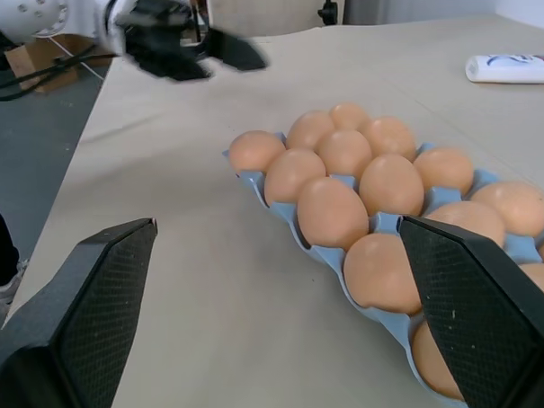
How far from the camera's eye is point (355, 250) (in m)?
0.190

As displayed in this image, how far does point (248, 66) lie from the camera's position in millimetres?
309

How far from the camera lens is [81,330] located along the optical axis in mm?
60

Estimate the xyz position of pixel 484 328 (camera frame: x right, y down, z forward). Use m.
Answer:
(0.040, 0.024, 0.068)

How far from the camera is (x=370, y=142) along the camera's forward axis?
283mm

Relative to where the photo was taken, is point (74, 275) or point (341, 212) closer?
point (74, 275)

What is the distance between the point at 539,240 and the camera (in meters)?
0.216

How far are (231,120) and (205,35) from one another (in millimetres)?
111

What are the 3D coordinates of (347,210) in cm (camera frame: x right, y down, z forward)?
(4.4, 0.4, 20.9)

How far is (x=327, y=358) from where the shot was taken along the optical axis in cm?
19.3

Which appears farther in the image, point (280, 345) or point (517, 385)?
point (280, 345)

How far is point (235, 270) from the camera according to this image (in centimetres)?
24.0

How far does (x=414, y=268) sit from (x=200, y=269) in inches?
6.62

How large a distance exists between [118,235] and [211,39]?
0.278m

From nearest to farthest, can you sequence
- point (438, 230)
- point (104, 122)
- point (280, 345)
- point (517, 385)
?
1. point (517, 385)
2. point (438, 230)
3. point (280, 345)
4. point (104, 122)

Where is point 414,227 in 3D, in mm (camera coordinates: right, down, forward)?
(39, 7, 98)

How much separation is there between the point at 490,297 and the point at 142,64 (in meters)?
0.293

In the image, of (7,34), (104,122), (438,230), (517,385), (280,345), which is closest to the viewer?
(517,385)

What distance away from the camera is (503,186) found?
21.6 cm

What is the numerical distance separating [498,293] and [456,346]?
1.8 cm

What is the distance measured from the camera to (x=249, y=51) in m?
0.304

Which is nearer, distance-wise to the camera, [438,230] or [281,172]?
[438,230]

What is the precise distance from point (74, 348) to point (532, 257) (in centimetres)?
20.7
